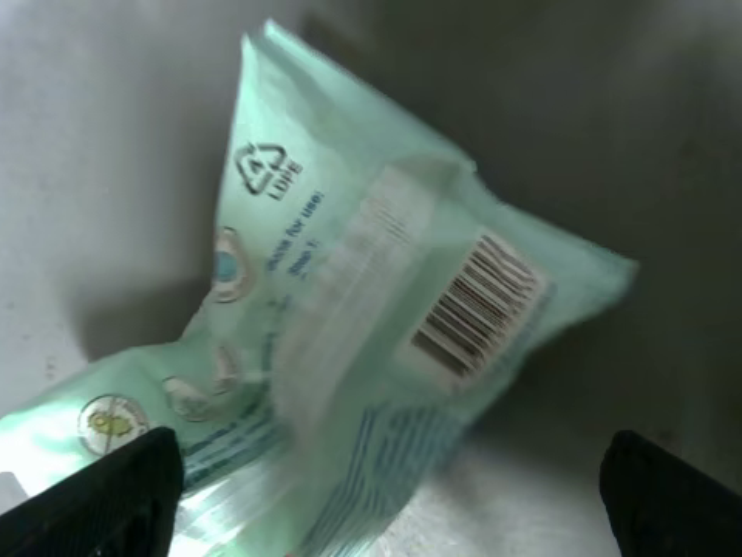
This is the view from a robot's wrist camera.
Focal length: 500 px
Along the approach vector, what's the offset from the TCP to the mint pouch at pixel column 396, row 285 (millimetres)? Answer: 12
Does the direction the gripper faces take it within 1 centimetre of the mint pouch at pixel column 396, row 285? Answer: no
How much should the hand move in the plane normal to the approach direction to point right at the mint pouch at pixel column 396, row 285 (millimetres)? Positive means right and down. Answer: (2, -30)
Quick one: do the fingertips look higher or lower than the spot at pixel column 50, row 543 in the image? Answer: higher
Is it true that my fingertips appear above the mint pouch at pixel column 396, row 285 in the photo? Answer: no
